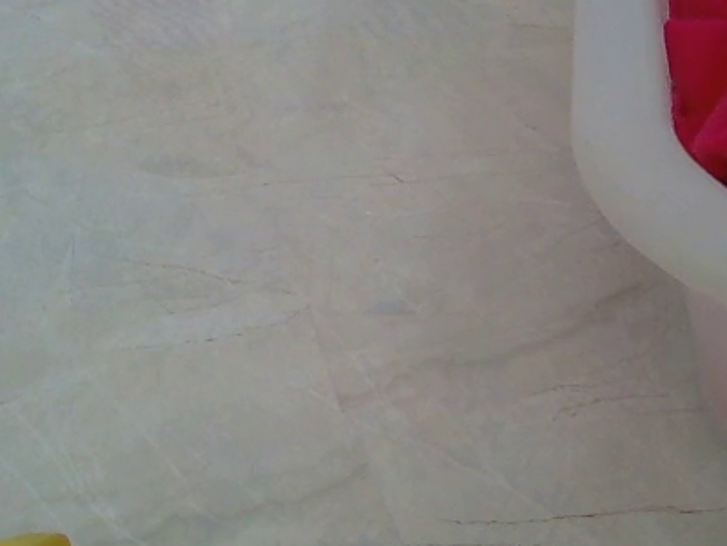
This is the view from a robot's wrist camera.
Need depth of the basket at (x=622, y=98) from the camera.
0.096 meters.
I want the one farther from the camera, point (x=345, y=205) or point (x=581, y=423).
Point (x=345, y=205).
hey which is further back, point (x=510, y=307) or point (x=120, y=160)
Point (x=120, y=160).
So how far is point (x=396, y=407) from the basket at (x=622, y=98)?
0.116 meters.
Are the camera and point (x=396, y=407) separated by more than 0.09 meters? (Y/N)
Y.
